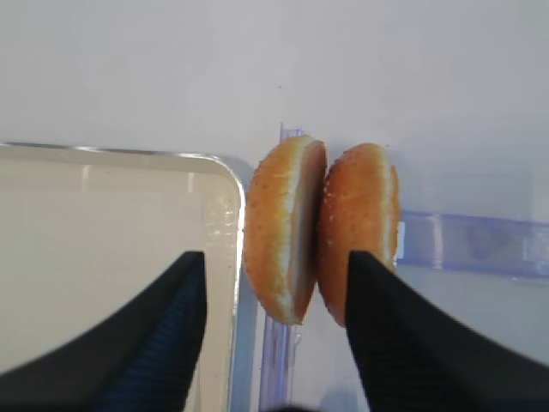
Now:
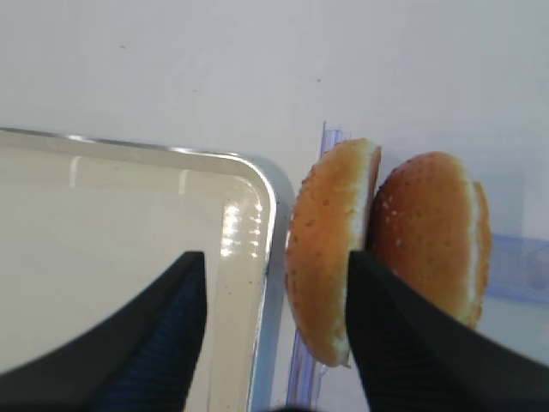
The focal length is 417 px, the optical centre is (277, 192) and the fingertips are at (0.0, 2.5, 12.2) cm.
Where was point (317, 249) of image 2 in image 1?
[258, 224]
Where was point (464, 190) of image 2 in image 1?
[380, 172]
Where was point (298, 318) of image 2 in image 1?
[250, 281]
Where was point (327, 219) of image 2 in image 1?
[266, 200]
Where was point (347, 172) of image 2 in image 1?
[283, 161]
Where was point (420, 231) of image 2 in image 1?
[346, 207]
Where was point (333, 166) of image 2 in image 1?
[274, 158]
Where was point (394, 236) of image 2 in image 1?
[328, 213]
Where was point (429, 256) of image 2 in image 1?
[352, 226]
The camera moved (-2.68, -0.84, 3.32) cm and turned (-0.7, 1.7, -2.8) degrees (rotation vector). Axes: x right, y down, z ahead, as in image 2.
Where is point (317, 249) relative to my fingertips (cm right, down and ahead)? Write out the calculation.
Match in image 1: (258, 224)
Lens distortion: small
Without the rotation = (258, 224) rotated by (0.7, -1.7, 2.8) degrees = (244, 218)
Shift in x = 244 − 317 = -73 px
Pixels from centre = 244 − 277 = -33 px
Depth = (focal length × move right − pixels from centre × move ahead) ÷ shift = (417 × (-2.68) − (-33) × 3.32) ÷ (-73) = (-1117.56 − (-109.56)) ÷ (-73) = -1008 ÷ (-73) = 13.8 cm
Right of the camera = (x − centre x) × depth ÷ focal length = (317 − 277) × 13.8 ÷ 417 = 1.3 cm
Down from the camera = (y − centre y) × depth ÷ focal length = (249 − 192) × 13.8 ÷ 417 = 1.9 cm
From the fingertips = (right, down, depth) − fingertips = (1.3, 1.9, 13.8) − (0.0, 2.5, 12.2) = (1.3, -0.6, 1.6) cm
Is that point where the fingertips would close? no
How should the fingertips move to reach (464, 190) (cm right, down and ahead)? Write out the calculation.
Match in image 1: (380, 172)
Lens distortion: small
Without the rotation = (380, 172) rotated by (0.7, -1.7, 2.8) degrees = (368, 172)
Shift in x = 368 − 464 = -96 px
Pixels from centre = 368 − 277 = 91 px
Depth = (focal length × move right − pixels from centre × move ahead) ÷ shift = (417 × (-2.68) − 91 × 3.32) ÷ (-96) = (-1117.56 − 302.12) ÷ (-96) = -1419.68 ÷ (-96) = 14.8 cm
Right of the camera = (x − centre x) × depth ÷ focal length = (464 − 277) × 14.8 ÷ 417 = 6.6 cm
Down from the camera = (y − centre y) × depth ÷ focal length = (190 − 192) × 14.8 ÷ 417 = -0.1 cm
From the fingertips = (right, down, depth) − fingertips = (6.6, -0.1, 14.8) − (0.0, 2.5, 12.2) = (6.6, -2.6, 2.6) cm
Is that point where the fingertips would close? no
